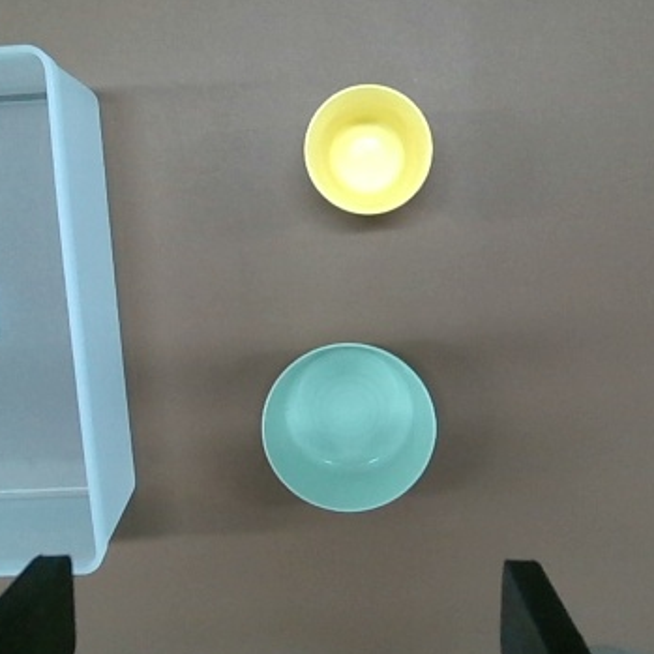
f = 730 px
What translation, in cm, carries the fingertip point onto the yellow cup? Express it along the camera axes: x forward, y left, z up. (34.3, -3.0, 16.5)
